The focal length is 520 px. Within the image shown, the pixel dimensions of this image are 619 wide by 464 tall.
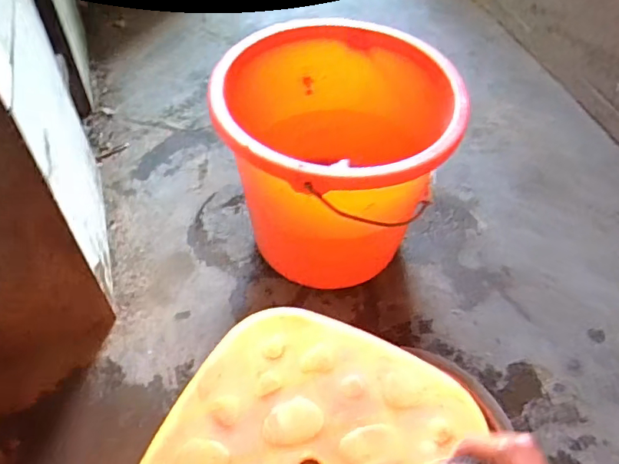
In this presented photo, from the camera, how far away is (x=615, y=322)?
0.817 metres

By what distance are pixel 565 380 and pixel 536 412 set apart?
0.237 ft

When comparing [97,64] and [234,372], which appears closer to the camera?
[234,372]

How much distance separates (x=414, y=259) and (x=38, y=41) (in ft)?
2.082

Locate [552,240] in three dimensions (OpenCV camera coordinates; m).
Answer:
(0.427, 0.014, 0.915)

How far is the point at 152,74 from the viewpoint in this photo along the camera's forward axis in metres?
1.175

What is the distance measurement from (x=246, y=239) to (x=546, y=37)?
831 mm

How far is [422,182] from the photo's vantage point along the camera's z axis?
2.402ft

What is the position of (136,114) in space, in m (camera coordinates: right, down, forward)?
(-0.367, -0.250, 1.106)

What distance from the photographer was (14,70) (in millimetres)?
535

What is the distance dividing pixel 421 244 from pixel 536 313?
21.2 centimetres

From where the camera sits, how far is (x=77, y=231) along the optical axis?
0.669m

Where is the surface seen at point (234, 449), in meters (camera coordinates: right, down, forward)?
(-0.059, 0.170, 0.408)

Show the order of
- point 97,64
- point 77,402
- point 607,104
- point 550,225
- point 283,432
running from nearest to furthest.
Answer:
1. point 283,432
2. point 77,402
3. point 550,225
4. point 607,104
5. point 97,64

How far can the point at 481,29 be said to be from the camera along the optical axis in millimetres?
1273

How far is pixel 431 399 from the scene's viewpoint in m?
0.422

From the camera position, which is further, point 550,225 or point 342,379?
point 550,225

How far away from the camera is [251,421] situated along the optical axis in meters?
0.420

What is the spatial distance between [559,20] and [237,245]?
33.65 inches

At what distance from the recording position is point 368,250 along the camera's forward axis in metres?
0.809

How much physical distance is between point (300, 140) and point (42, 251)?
0.437m

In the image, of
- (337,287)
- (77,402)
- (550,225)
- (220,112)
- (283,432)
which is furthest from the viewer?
(550,225)

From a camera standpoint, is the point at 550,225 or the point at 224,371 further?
the point at 550,225
